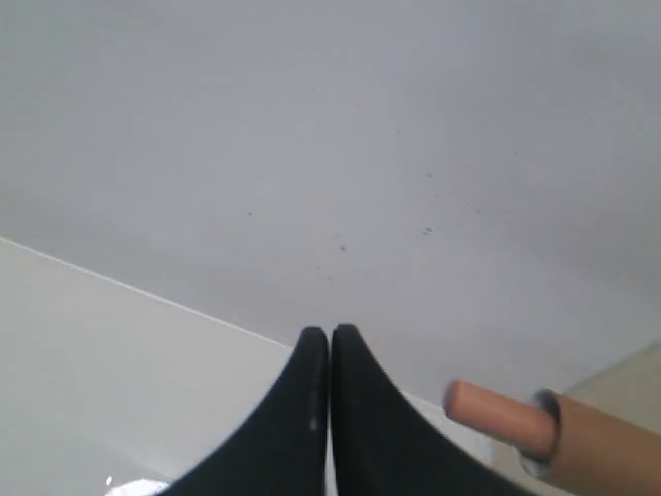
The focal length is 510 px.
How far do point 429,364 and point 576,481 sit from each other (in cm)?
57.4

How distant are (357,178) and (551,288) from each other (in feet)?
0.878

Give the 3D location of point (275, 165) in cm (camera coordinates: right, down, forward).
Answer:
(-6.4, -7.4, 60.8)

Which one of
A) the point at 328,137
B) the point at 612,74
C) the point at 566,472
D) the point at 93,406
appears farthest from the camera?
the point at 93,406

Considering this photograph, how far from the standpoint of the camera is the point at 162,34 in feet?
1.699

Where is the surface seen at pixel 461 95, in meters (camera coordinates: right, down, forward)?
(0.117, -0.117, 0.452)

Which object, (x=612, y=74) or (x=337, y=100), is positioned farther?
(x=337, y=100)

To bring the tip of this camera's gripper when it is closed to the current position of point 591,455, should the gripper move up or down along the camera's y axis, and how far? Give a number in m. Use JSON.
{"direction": "down", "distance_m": 0.099}

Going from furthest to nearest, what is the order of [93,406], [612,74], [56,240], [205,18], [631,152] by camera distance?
[56,240], [93,406], [205,18], [631,152], [612,74]

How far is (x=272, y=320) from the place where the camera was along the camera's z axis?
908mm

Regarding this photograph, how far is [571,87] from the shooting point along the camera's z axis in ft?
1.353

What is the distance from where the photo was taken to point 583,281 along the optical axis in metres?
0.583

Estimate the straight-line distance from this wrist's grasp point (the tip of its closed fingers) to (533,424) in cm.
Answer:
24.5

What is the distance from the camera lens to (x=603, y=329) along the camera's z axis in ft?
2.083

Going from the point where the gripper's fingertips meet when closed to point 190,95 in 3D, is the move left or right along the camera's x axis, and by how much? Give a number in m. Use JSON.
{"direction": "left", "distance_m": 0.153}

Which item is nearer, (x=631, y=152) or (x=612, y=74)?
(x=612, y=74)

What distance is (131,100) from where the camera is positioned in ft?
1.982

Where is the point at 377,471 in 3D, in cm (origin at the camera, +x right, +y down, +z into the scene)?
(0.6, 3.0, 6.4)

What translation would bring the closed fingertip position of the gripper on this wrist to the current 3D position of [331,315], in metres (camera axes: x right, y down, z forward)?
(0.004, 0.113, 0.715)

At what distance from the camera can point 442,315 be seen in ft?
2.405

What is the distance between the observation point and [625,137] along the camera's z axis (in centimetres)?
43.0

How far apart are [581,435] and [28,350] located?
0.776 metres

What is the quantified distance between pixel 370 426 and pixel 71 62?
634 millimetres

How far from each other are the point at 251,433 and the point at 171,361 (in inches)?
32.39

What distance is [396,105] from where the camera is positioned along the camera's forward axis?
48.5 cm

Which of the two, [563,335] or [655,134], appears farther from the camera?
[563,335]

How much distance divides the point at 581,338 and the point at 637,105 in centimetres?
36.3
